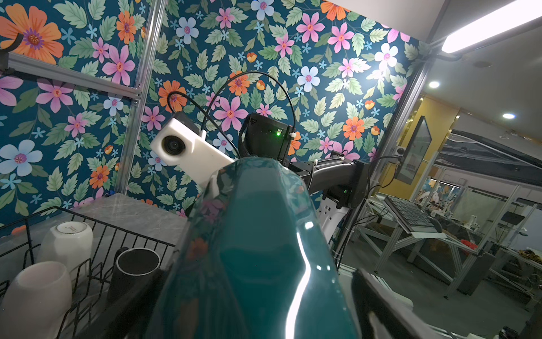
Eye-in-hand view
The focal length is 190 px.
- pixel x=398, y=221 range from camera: 697 mm
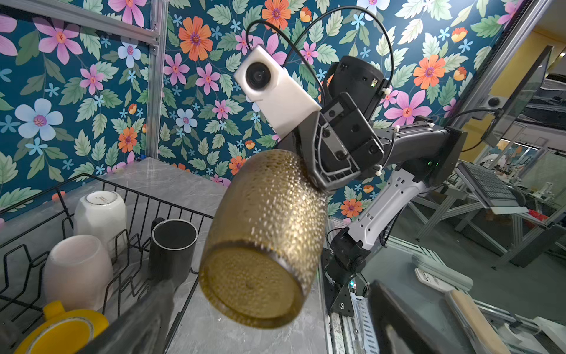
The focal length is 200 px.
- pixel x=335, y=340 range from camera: 432 mm
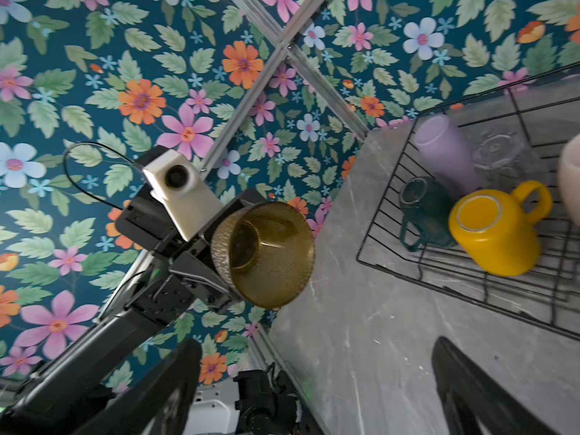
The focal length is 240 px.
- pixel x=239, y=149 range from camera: 749 mm
